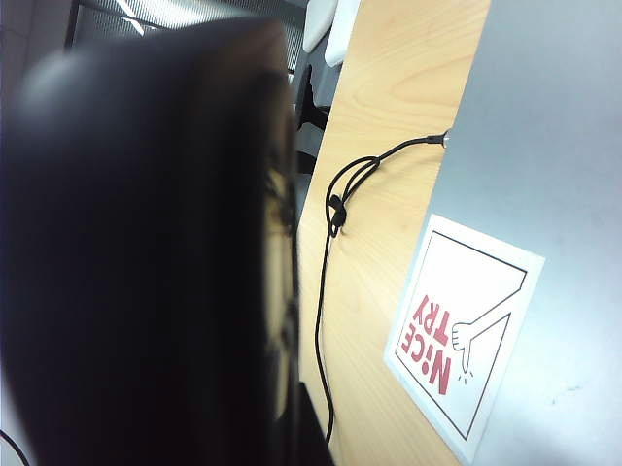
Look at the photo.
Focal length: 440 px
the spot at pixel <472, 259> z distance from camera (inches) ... 8
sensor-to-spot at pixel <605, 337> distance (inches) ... 5
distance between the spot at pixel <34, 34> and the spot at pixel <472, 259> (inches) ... 189
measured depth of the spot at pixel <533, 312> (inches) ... 7
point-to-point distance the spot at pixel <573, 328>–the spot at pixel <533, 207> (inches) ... 2
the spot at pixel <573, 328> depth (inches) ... 6
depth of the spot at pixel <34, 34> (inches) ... 153
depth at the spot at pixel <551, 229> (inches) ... 7
